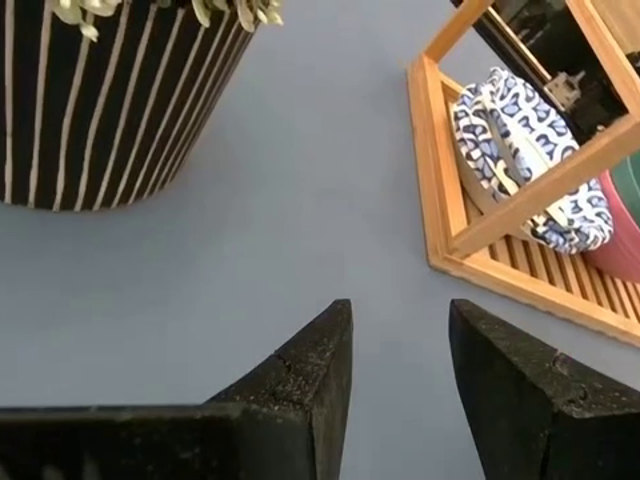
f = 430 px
Pixel (268,258) and pixel (315,274): distance in inches? Tell me briefly.
Around 1.2 inches.

What is the depth value of pixel (268,258) in inches? Tell me briefly.
Its depth is about 9.8 inches.

Pixel (315,274) is less than 20 inches from camera, true? Yes or no?
Yes.

